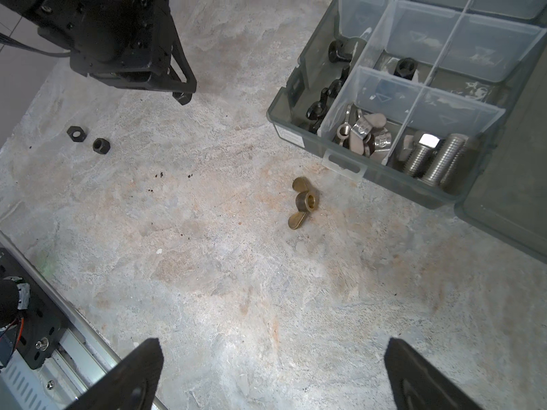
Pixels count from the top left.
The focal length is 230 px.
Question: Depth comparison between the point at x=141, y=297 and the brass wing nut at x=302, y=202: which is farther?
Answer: point at x=141, y=297

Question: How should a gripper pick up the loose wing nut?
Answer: Pinch it gently by its central body.

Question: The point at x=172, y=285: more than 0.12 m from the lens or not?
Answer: Yes

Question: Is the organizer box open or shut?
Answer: The organizer box is open.

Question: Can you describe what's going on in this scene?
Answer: A compartment box of metal fasteners sits on a mottled grey surface, with a few loose pieces of hardware lying nearby. Black robotic parts reach in from the upper left, and two dark gripper fingers show along the bottom edge. Part of a metal frame with some wiring is visible at the lower left.

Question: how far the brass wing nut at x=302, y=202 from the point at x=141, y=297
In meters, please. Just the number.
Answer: 0.243

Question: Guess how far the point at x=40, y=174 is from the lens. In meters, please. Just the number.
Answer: 0.409

